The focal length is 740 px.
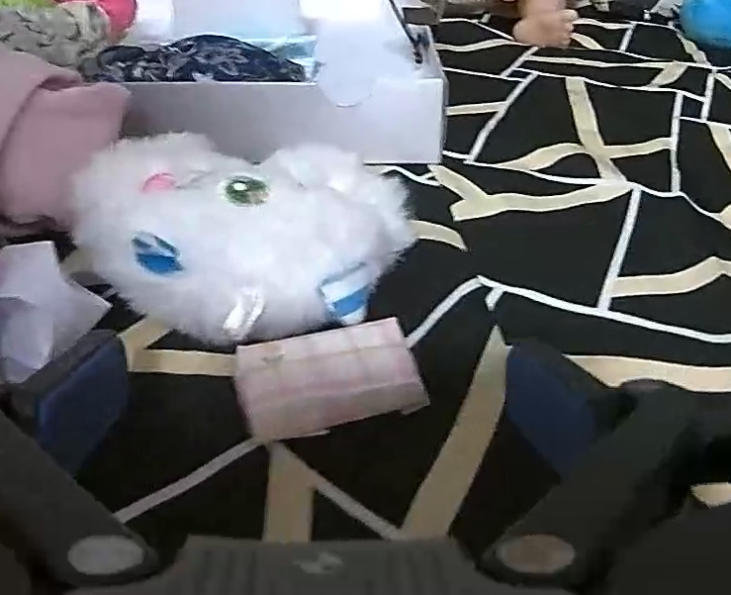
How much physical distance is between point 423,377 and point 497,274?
0.052 meters

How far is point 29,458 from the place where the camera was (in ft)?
0.264

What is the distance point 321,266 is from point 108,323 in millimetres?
64

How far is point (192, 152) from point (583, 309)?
0.122 meters

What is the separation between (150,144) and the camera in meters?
0.205

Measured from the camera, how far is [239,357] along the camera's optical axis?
182mm

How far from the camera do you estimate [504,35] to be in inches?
17.13

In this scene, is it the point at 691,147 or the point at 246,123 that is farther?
the point at 691,147

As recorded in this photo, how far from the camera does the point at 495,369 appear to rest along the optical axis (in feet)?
0.626

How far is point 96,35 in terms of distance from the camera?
0.311 m

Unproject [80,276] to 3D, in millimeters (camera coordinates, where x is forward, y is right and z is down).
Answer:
(205, -83, -4)

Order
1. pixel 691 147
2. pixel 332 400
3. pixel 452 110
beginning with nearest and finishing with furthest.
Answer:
pixel 332 400, pixel 691 147, pixel 452 110

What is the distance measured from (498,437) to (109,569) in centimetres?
12.3

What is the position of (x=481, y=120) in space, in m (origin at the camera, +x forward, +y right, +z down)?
(0.321, 0.052, -0.078)

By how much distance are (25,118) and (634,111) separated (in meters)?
0.269

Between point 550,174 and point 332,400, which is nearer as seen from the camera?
point 332,400

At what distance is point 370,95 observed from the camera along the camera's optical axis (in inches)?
10.50

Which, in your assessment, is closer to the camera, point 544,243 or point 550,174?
point 544,243

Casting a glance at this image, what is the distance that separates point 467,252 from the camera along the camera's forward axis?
23.5 centimetres

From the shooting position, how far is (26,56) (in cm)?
21.1

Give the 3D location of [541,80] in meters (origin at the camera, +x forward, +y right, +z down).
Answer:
(0.360, 0.092, -0.109)

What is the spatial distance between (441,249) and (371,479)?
0.094 m

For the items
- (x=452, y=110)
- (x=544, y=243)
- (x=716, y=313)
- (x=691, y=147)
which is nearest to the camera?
(x=716, y=313)
